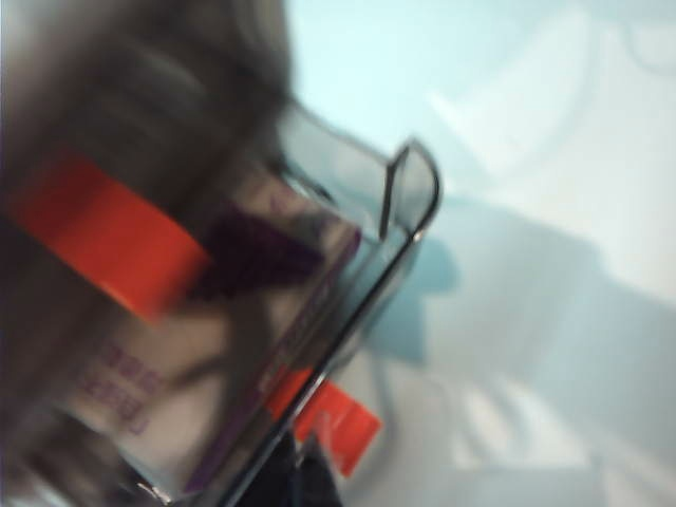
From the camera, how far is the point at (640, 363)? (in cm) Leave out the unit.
19.6
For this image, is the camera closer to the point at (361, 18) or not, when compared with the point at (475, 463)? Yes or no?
no
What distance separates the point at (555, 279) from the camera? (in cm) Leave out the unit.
21.1
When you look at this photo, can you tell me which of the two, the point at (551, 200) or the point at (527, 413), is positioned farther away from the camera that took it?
point at (551, 200)
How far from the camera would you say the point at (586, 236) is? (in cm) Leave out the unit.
21.9
